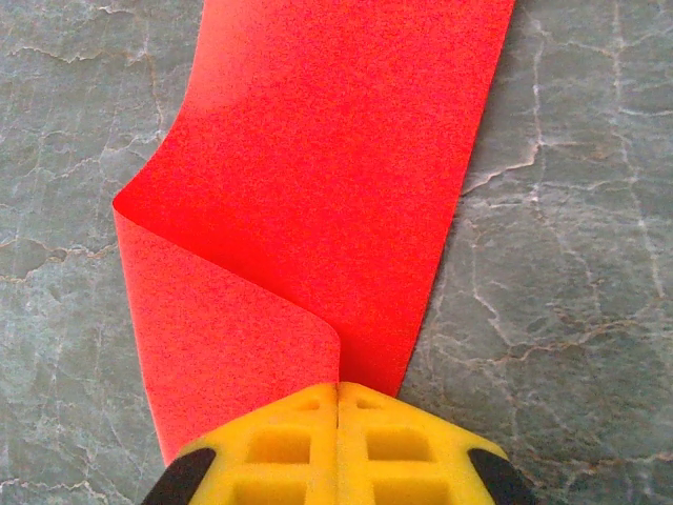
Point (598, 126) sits 3.2 inches from the camera.
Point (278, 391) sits 4.0 inches from the camera.
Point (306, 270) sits 4.0 inches from the camera.
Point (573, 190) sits 3.2 inches from the camera.
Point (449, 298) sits 3.5 inches from the camera.
